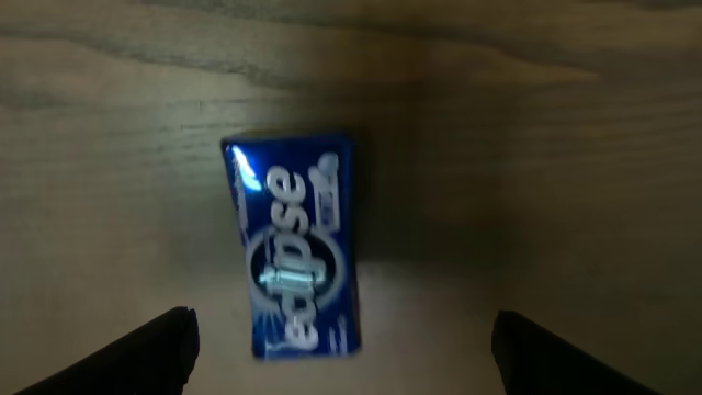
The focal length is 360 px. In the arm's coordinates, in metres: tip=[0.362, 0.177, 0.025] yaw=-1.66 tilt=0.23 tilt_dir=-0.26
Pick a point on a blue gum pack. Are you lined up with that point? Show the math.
Blue gum pack: pixel (294, 247)
Going straight down, the gripper lands at: (349, 284)
Error right in the picture: about -0.016 m
Error up in the picture: about 0.014 m
Picture right, in the arm's axes = (cos(yaw), sin(yaw)) = (cos(-1.66), sin(-1.66)) = (-0.089, -0.996)
Picture up, in the arm's axes = (-sin(yaw), cos(yaw)) = (0.996, -0.089)
Move = error right * picture right + error up * picture up = -0.016 * (-0.089, -0.996) + 0.014 * (0.996, -0.089) = (0.015, 0.015) m
Target = tip + move = (0.362, 0.177) + (0.015, 0.015) = (0.377, 0.192) m
Distance to move = sqrt(0.015^2 + 0.015^2) = 0.021 m
Lined up (within 0.02 m)? 0.021 >= 0.02, so no
